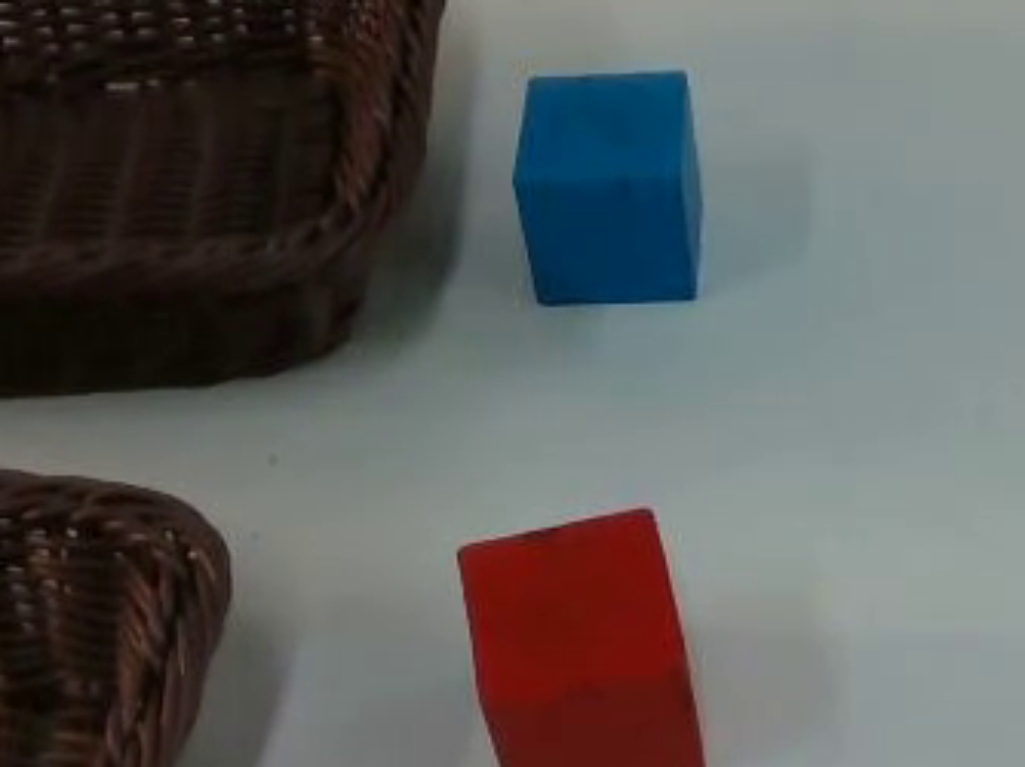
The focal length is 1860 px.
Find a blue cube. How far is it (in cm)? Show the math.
Pixel: (609, 188)
Edges: (603, 76), (611, 303)
Size in the image = √((611 - 603)² + (303 - 76)²) = 227 px
True size ≈ 6.7 cm
Depth = focal length × true size / size in the image = 1860 × 6.7 / 227 = 54.9 cm
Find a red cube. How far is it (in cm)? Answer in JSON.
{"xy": [581, 658], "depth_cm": 42.5}
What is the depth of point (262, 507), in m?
0.526
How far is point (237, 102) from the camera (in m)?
0.624
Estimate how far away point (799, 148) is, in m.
0.616
